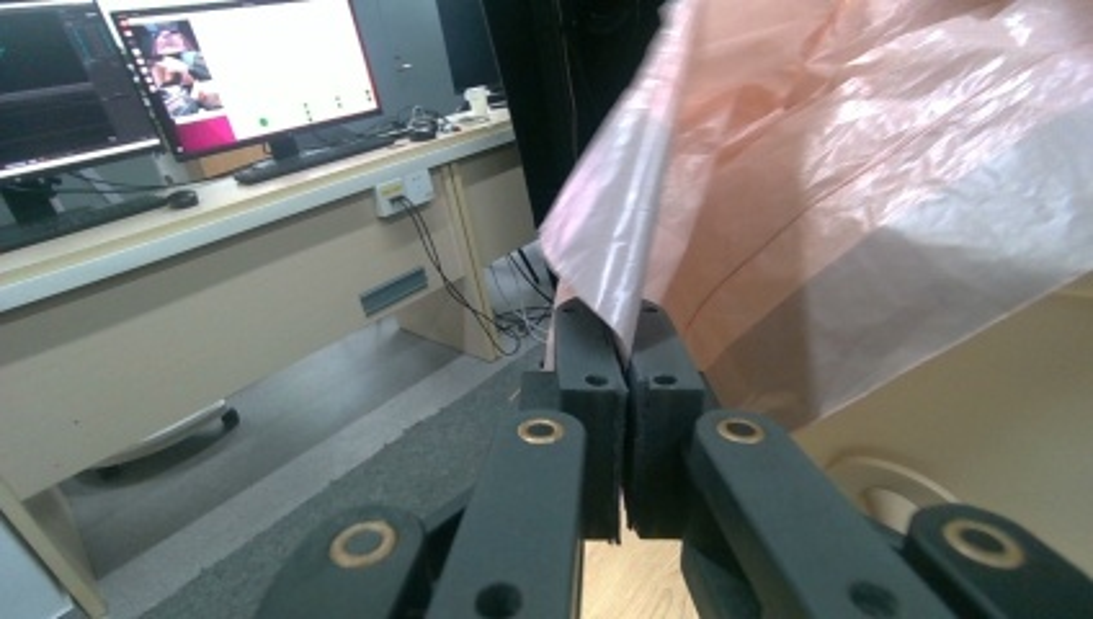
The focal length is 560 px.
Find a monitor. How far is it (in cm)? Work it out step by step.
Position in the image: (251, 70)
Edges: (142, 86), (373, 72)
Size in pixels = √((373 − 142)² + (86 − 72)²) = 231 px
True size ≈ 61.4 cm
Distance from the camera = focal length × true size ÷ size in pixels = 560 × 61.4 ÷ 231 = 148.8 cm
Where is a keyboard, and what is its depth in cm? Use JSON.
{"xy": [271, 168], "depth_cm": 148.5}
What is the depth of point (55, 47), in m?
1.235
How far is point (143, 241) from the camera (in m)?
1.099
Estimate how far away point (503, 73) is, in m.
1.371
